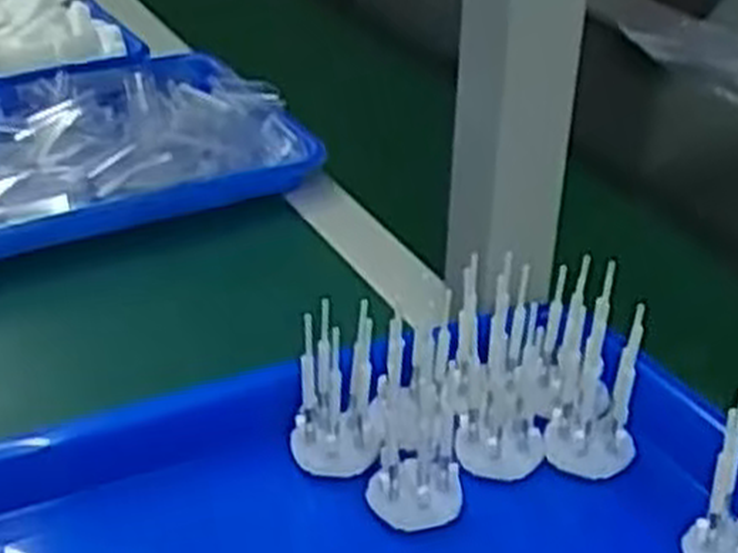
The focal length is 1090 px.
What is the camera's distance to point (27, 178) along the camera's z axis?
2.384 feet

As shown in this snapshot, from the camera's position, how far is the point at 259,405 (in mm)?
486

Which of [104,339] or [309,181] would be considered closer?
[104,339]

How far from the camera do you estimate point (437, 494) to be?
1.469ft

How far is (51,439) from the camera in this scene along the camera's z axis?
45.7cm

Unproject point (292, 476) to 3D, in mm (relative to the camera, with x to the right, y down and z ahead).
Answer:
(-34, 89, 479)

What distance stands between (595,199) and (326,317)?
2.260ft

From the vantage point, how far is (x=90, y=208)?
2.374 feet

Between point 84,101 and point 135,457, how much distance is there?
1.375ft

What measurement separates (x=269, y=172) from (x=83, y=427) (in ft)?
1.154

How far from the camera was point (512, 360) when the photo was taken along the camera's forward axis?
1.661ft

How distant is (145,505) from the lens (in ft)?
1.534

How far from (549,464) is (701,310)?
0.502m

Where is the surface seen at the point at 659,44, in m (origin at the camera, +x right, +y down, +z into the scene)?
(0.219, -0.173, 0.855)

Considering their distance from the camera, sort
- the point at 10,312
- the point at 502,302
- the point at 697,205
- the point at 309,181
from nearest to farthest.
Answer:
the point at 502,302 → the point at 10,312 → the point at 309,181 → the point at 697,205

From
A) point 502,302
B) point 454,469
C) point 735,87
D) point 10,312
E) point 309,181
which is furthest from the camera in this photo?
point 735,87

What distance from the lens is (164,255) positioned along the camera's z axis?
0.723m

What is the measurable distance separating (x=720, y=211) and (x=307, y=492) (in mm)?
599

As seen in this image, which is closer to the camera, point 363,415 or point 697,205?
point 363,415

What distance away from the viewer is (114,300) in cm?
70.1

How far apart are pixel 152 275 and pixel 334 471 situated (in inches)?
11.22

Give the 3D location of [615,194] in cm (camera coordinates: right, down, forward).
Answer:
(24.6, -8.1, 112.1)

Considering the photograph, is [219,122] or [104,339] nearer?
[104,339]
